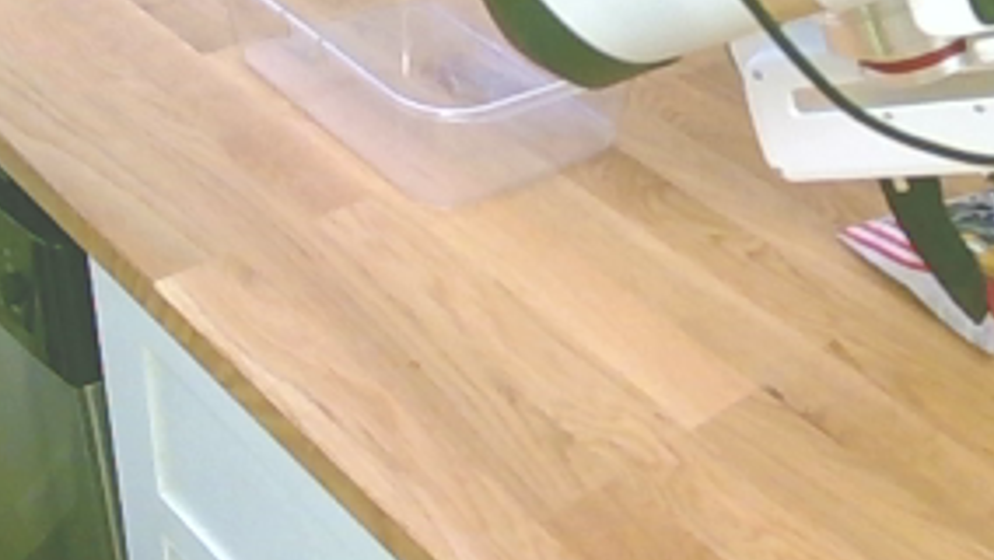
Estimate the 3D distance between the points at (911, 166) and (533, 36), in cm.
21.4
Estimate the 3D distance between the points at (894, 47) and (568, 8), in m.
0.151
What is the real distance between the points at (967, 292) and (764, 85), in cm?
14.8
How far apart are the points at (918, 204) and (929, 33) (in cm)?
12.0
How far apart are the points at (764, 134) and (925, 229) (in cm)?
8.9
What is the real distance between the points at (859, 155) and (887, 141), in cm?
1.8
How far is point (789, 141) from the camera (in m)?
0.669
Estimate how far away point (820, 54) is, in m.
0.624
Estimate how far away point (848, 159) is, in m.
0.654
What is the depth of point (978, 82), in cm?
58.8
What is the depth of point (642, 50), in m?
0.512
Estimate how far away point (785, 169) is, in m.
0.682
